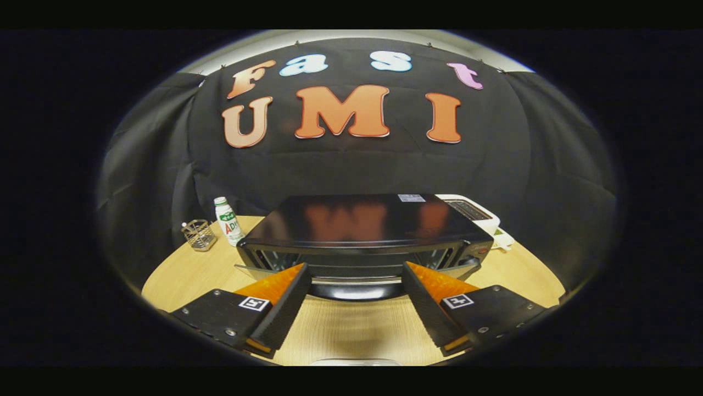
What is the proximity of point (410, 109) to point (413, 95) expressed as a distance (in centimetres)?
8.3

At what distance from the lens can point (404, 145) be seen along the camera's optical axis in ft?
2.40

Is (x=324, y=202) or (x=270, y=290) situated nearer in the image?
(x=270, y=290)

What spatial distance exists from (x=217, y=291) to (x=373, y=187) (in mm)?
785

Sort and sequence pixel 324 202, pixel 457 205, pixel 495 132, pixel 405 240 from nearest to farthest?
1. pixel 405 240
2. pixel 324 202
3. pixel 457 205
4. pixel 495 132

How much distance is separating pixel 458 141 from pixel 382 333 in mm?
867

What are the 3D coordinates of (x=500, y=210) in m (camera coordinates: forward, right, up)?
(0.789, 0.836, -0.037)

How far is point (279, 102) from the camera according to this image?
2.190 ft

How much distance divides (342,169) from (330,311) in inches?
26.30

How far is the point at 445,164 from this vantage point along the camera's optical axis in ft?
2.44

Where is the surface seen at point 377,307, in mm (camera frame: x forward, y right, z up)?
(287, 40, -222)

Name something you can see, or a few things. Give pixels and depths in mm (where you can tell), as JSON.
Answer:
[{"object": "small wire mesh cup", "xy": [199, 235]}, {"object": "light wooden round tabletop", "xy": [351, 330], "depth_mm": 233}, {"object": "dark curved handle", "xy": [357, 290]}, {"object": "white appliance", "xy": [478, 212], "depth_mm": 428}, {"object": "green label", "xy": [228, 221], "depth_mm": 431}]

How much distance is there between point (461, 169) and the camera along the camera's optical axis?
2.436 ft

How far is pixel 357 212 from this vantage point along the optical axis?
1.045 ft

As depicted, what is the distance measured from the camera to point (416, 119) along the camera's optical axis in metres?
0.68

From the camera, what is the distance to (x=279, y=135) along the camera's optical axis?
0.74 m

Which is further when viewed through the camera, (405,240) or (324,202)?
(324,202)

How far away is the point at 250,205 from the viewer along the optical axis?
36.09 inches
